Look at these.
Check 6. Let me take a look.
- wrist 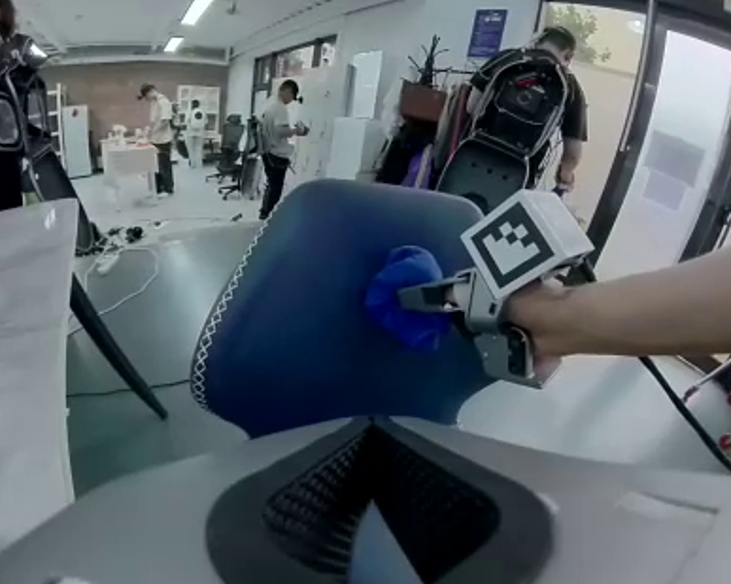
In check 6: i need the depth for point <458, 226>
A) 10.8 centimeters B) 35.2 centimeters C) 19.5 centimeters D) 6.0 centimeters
B)
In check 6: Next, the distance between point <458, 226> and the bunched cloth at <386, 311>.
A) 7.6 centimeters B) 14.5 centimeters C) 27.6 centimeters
B)
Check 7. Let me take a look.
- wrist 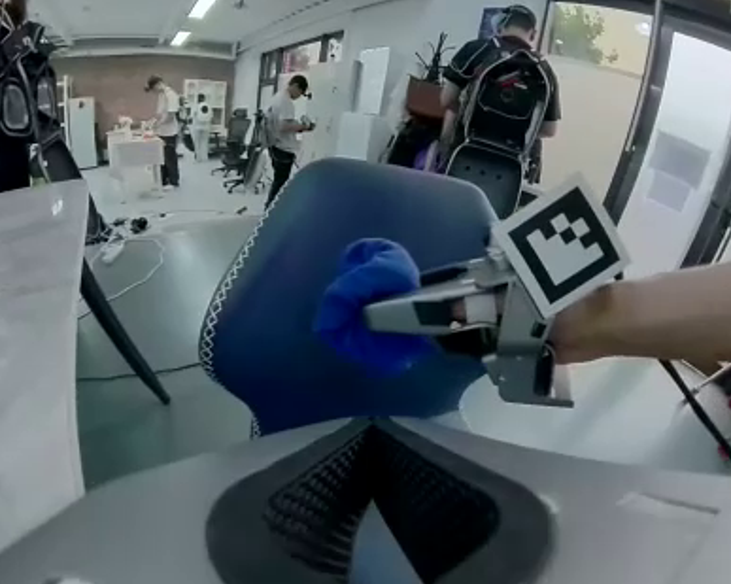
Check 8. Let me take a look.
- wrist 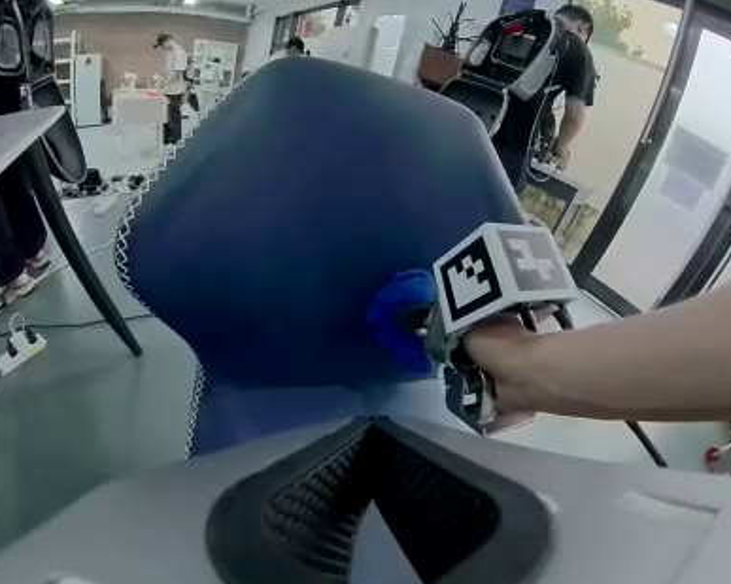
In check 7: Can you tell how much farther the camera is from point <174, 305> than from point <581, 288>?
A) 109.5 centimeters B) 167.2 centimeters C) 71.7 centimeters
A)
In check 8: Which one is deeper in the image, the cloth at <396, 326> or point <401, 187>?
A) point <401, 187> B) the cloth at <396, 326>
B)
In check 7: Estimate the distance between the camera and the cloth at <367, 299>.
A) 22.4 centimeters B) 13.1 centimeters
A)
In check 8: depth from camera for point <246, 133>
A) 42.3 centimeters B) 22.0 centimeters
B)
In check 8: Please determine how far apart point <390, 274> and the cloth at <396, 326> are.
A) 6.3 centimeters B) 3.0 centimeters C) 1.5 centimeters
A)
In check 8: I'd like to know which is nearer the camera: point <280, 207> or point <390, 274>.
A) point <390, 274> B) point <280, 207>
B)
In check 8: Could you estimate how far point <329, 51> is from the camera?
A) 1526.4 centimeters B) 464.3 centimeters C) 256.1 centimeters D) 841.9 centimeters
C)
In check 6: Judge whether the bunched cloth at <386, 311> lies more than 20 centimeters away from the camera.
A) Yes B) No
A)
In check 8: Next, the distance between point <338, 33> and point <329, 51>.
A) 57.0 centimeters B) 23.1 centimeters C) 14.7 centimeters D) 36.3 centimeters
B)
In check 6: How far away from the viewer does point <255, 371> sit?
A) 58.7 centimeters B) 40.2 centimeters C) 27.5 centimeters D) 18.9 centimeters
C)
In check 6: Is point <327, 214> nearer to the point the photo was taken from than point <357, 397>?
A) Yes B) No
A)
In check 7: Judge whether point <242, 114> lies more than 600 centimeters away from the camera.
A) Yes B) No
B)
